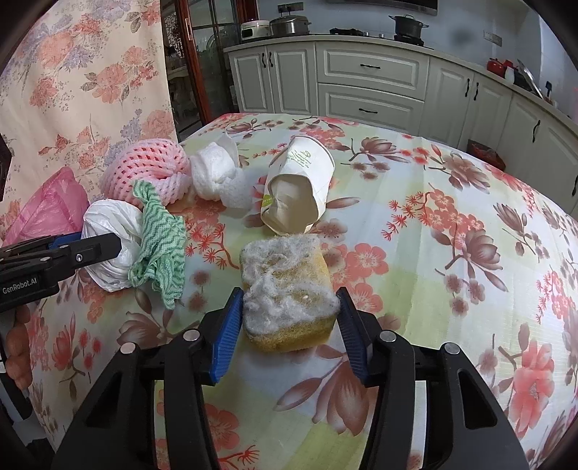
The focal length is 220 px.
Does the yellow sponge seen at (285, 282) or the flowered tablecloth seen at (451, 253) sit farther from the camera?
flowered tablecloth
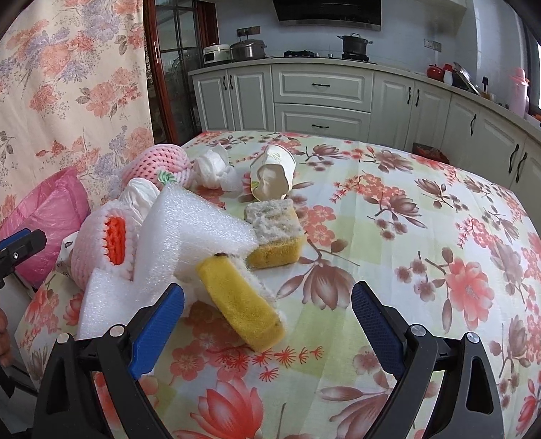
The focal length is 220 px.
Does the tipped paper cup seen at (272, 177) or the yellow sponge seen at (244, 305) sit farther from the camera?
tipped paper cup
